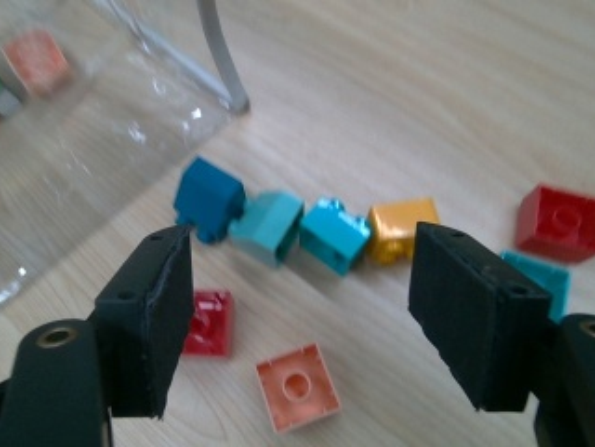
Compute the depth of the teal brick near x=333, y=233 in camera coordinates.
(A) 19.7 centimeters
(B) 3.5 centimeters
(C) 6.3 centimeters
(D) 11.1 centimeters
A
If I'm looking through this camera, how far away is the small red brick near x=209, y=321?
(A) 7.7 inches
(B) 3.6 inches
A
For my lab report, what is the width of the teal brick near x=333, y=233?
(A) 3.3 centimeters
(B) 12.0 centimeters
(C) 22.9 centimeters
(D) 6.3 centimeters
A
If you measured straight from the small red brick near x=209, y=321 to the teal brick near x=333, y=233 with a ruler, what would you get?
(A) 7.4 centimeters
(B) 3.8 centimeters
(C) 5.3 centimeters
A
